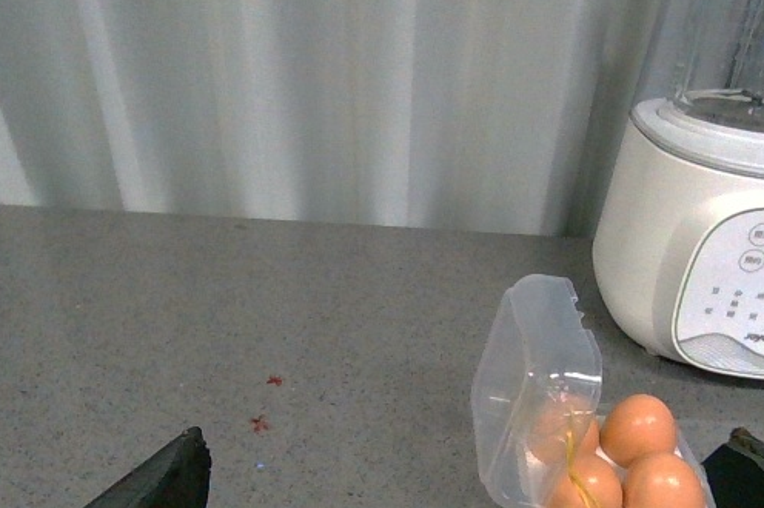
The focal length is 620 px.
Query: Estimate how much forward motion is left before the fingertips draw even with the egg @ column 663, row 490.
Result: approximately 146 mm
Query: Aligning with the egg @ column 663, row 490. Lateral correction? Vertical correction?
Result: 122 mm right / 158 mm down
